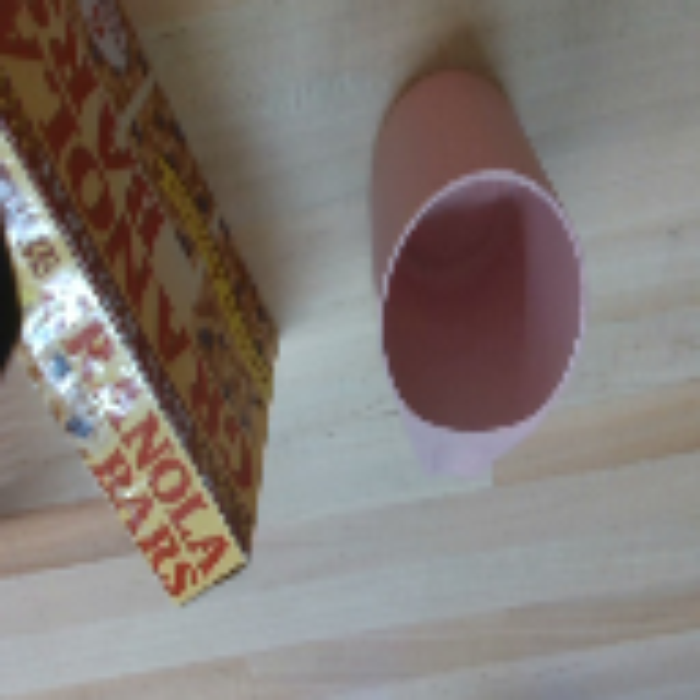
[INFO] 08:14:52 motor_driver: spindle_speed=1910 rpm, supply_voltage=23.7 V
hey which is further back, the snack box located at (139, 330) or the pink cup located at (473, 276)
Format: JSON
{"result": "pink cup"}
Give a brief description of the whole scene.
A pink cup lies on a pale surface with a wood-grain look, with its open end facing the camera. To its left is a granola bar box with red lettering on a yellowish background, partly cut off by the edge of the photo.
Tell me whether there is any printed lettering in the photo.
Yes, there is printed lettering in the photo.
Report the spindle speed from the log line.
1910 rpm
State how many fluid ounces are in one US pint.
There are 16 US fluid ounces in one US pint.
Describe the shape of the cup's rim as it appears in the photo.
A rounded oval.
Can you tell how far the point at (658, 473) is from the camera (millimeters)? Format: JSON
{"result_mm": 383}
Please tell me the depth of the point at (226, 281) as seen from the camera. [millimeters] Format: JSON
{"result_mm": 298}
